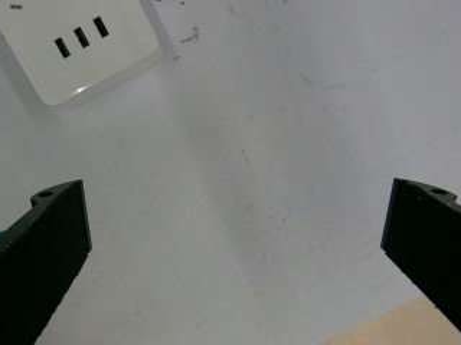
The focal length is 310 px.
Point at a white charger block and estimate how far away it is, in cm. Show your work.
Position in the image: (84, 42)
Edges: (15, 53), (160, 53)
Apparent span = 160 − 15 = 145 px
Real span ≈ 9.2 cm
Depth = focal length × real span / apparent span = 310 × 9.2 / 145 = 19.7 cm
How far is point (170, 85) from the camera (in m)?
0.231
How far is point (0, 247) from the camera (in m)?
0.062
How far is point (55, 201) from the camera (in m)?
0.082
